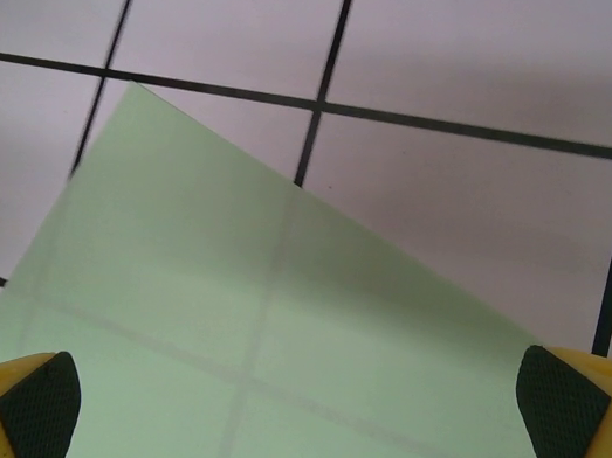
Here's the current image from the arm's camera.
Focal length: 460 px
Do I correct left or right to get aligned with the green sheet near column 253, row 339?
Left
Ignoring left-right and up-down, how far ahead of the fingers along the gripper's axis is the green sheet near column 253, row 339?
5.5cm
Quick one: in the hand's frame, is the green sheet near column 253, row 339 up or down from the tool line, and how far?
4.1cm down
